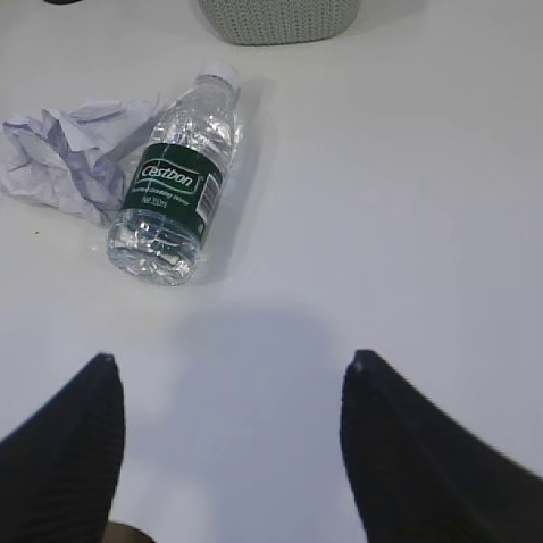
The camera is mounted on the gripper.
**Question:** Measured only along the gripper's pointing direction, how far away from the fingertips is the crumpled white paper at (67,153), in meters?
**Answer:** 0.258

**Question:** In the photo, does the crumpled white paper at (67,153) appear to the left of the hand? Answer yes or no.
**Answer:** Yes

